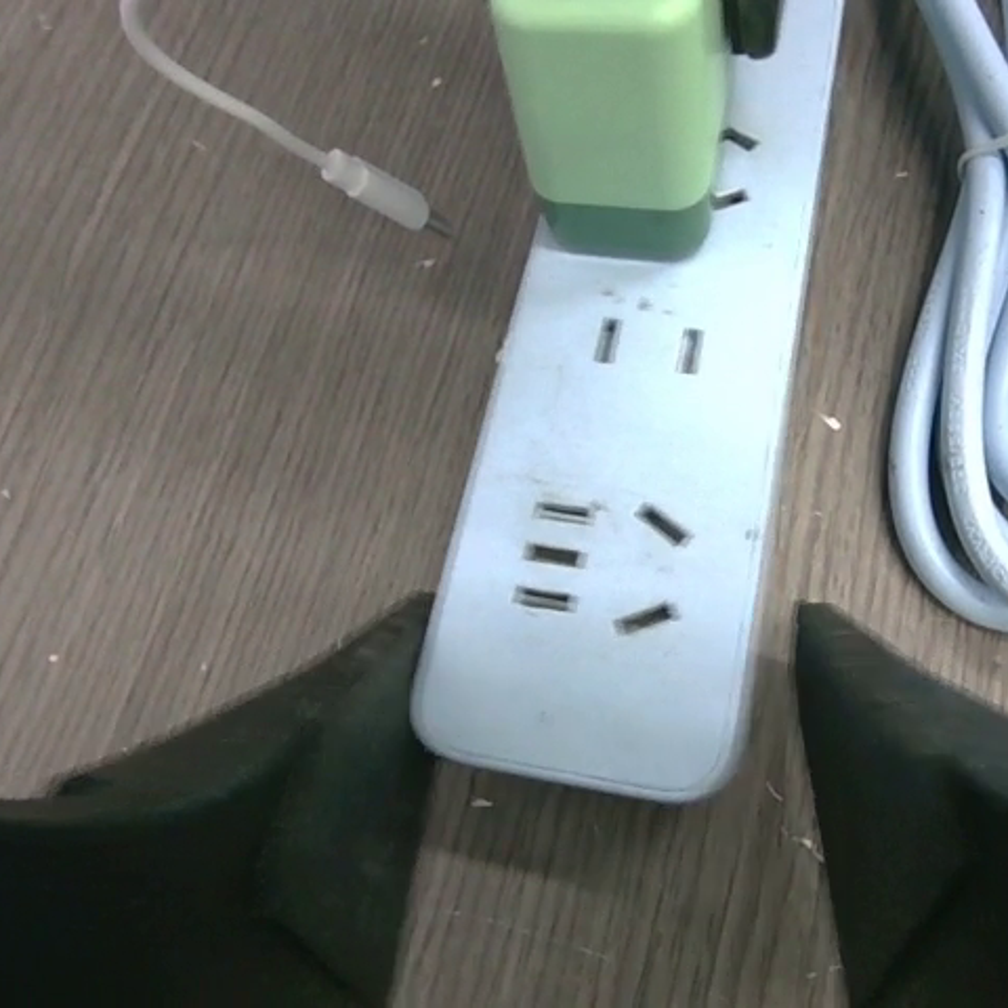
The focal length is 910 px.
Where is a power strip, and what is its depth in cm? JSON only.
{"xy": [582, 687], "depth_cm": 12.0}
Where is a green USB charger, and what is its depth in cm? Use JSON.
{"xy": [614, 64], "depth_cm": 10.8}
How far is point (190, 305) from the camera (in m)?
0.177
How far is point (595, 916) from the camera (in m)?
0.148
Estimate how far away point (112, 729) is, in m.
0.153
